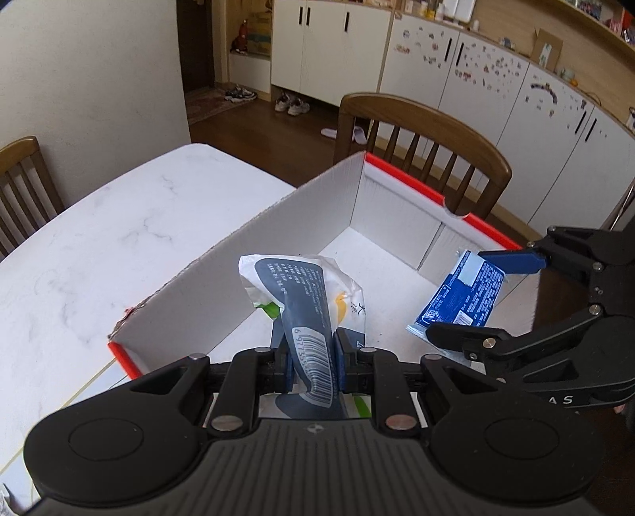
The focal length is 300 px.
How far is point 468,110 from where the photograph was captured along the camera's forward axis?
1.35m

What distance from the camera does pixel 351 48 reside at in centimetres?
154.1

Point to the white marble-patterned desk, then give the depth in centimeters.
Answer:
(99,246), 31.4 centimeters

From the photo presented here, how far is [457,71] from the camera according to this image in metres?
1.24

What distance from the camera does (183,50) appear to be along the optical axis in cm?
198.5

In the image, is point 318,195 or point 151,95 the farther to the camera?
point 151,95

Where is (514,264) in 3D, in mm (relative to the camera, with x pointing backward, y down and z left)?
(-183, 0, -146)

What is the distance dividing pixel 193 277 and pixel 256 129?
6.933 ft

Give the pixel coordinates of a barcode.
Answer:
[313,365]

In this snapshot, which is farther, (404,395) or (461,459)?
(404,395)

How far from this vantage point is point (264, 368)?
0.10 m

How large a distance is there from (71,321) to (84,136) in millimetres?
872

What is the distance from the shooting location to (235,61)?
2.24 meters

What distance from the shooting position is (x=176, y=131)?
105.8cm

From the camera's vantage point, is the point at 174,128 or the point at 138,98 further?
the point at 174,128

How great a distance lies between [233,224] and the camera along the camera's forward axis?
357 millimetres

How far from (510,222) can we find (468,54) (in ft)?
3.42

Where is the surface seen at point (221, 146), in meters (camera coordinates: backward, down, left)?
(-1.836, -0.799, 0.635)

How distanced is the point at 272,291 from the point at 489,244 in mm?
216
